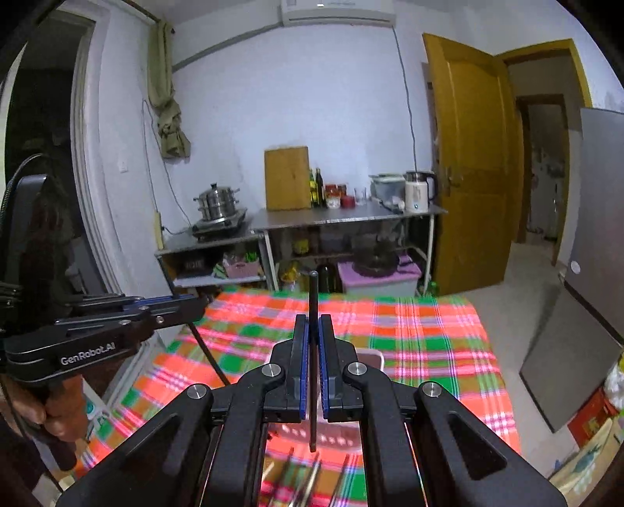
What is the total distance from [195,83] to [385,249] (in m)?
1.91

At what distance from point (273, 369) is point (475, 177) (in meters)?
1.78

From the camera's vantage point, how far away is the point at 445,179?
1298 millimetres

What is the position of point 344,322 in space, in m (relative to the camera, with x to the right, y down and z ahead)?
(0.080, 0.146, 0.558)

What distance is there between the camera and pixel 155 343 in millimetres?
1261

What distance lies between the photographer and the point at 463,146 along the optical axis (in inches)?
47.45

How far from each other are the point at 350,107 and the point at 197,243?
1377mm

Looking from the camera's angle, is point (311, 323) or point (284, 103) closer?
point (311, 323)

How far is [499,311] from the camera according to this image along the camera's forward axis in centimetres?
137.5

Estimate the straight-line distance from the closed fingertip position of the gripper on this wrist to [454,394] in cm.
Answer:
36.6

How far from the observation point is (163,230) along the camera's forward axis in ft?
4.53

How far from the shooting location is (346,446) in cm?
26.9

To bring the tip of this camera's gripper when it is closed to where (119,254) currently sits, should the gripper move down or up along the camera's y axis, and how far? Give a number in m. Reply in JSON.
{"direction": "up", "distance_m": 0.078}

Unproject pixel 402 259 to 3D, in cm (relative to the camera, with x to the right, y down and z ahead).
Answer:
(63.4, -1.4, 158.0)

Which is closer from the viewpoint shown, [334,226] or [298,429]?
[298,429]

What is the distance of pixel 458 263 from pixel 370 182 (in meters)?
0.89

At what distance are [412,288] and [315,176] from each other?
100.9 cm

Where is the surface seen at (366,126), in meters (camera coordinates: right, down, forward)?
(0.399, -0.963, 1.489)

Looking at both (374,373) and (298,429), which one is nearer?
(374,373)

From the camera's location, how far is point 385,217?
4.248 ft

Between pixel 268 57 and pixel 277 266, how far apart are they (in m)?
1.57

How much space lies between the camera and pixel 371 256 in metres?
1.58

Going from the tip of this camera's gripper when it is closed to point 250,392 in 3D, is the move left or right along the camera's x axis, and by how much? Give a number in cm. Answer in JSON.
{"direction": "left", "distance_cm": 2.0}

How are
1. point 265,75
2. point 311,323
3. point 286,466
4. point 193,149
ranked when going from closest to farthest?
point 311,323 → point 286,466 → point 265,75 → point 193,149

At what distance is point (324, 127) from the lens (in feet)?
4.92

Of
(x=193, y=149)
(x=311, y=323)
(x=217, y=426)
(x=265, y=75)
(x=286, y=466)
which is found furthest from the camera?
(x=193, y=149)

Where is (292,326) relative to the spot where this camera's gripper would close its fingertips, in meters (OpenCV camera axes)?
(-0.045, 0.119, 0.435)
